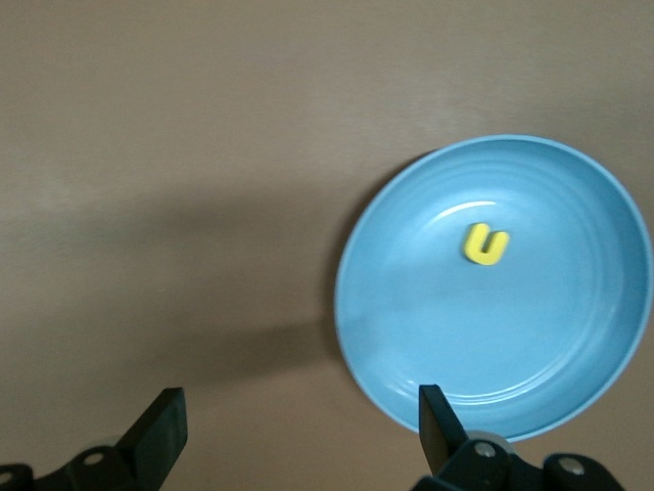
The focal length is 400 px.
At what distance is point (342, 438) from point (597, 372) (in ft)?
0.58

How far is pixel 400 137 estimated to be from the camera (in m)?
0.24

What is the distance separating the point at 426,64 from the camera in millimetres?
237

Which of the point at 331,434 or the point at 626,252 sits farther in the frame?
the point at 331,434

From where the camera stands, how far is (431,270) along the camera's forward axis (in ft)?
0.84

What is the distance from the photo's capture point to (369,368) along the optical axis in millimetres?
252

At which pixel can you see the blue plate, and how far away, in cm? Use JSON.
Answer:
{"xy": [572, 338], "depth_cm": 26.5}

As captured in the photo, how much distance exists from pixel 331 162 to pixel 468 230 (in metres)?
0.10

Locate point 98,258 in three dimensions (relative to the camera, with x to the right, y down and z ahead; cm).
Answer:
(-14.7, 0.7, 25.0)

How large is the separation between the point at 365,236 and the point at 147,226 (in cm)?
13.6

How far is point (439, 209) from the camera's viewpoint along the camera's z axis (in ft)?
0.81

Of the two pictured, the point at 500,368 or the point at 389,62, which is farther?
the point at 500,368

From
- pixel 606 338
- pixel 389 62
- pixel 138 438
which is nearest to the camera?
pixel 138 438

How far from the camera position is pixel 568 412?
0.26 meters

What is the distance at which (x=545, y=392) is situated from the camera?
0.27 meters

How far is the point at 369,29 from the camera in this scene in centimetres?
23.3

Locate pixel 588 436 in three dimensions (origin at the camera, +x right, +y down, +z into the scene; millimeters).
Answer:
(191, 139, 288)

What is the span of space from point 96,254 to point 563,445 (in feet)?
1.16
